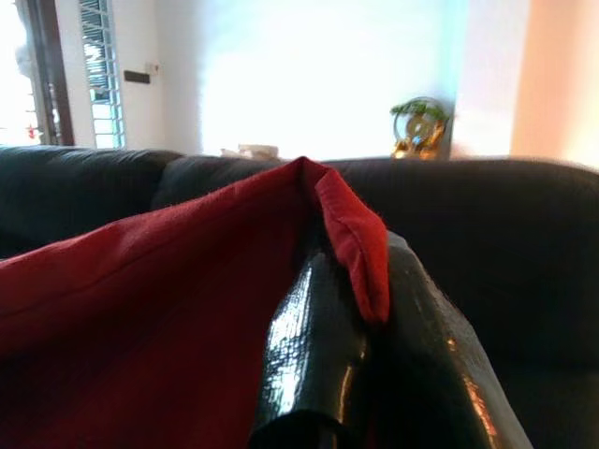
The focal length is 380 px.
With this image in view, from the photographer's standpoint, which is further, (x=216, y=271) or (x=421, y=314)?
(x=216, y=271)

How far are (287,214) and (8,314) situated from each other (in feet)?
0.217

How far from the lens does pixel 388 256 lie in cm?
6.5

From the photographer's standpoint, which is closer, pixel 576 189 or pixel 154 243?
pixel 154 243

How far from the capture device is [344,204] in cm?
7.3

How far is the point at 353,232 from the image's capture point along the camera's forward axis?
67mm

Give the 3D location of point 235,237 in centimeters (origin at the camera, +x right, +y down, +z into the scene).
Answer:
(-1.5, 0.4, 9.0)

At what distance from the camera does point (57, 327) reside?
3.42 inches

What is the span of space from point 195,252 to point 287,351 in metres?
0.042

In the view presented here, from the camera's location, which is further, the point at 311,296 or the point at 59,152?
the point at 59,152

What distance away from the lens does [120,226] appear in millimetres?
90

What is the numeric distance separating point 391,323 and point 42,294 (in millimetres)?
76

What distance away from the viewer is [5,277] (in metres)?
0.086

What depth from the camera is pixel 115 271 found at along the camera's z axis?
8.4 centimetres

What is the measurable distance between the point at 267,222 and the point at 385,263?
36 mm

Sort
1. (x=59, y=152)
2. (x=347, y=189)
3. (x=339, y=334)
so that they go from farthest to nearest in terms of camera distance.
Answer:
1. (x=59, y=152)
2. (x=347, y=189)
3. (x=339, y=334)

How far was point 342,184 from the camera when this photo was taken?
0.078m

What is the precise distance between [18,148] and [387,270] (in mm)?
1099

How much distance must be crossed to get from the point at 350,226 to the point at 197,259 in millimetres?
39

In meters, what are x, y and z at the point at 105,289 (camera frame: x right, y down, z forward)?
(-0.044, 0.015, 0.084)

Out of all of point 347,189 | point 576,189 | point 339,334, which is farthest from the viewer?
point 576,189

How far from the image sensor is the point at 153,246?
8.4 cm

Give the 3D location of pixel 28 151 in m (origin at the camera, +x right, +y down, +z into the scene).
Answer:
(-0.627, -0.160, 0.871)
